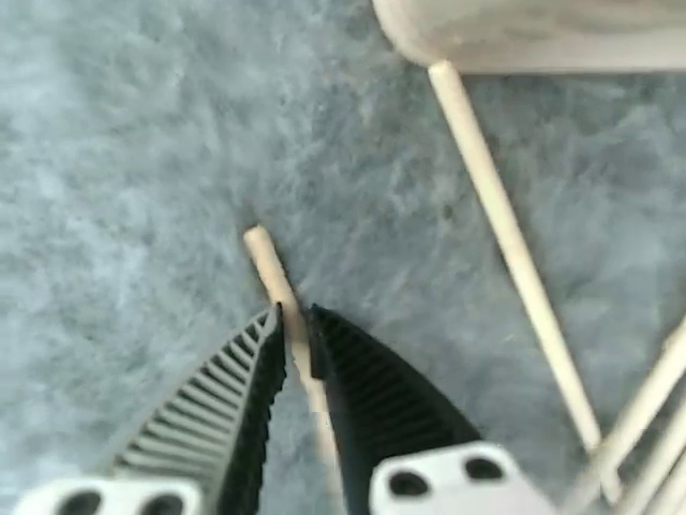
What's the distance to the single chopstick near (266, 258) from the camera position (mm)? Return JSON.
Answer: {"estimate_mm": 115}
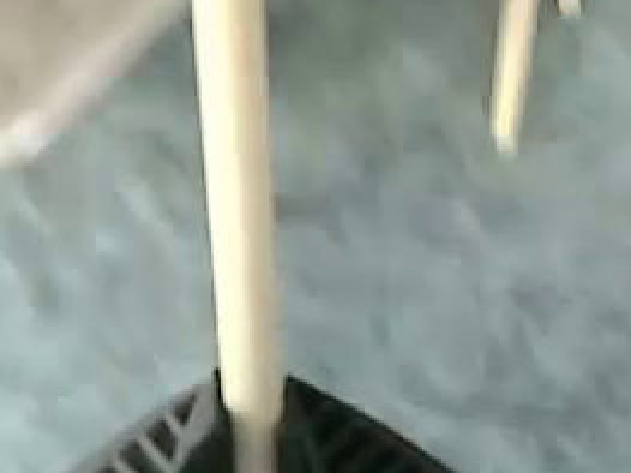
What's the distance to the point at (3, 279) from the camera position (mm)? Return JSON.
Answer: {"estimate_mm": 244}
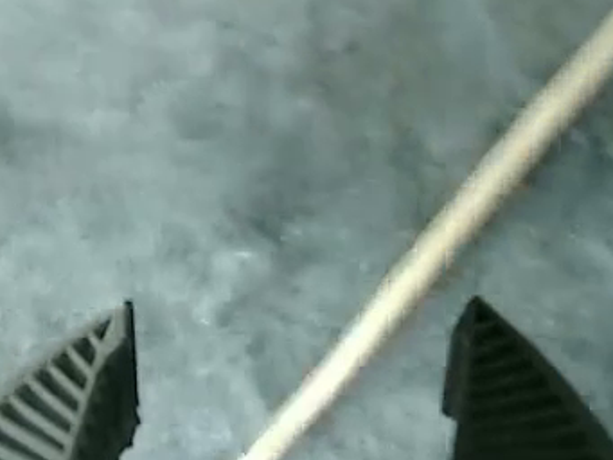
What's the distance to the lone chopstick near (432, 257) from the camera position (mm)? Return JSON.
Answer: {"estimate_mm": 182}
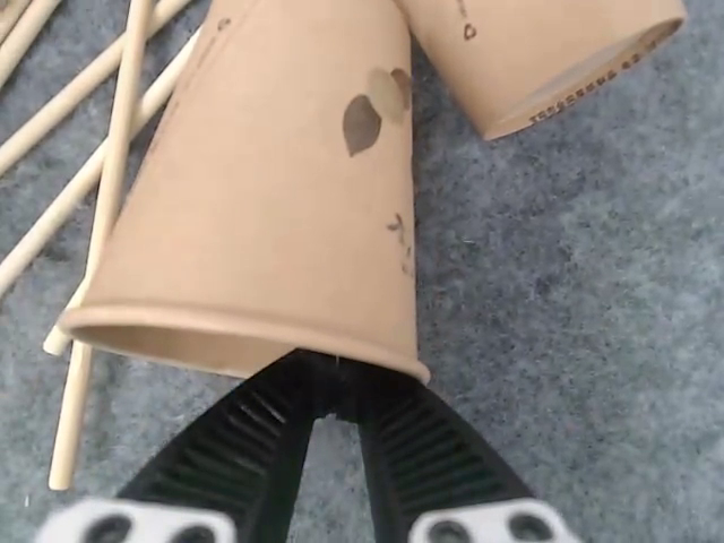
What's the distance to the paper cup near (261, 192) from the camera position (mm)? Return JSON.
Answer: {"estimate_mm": 87}
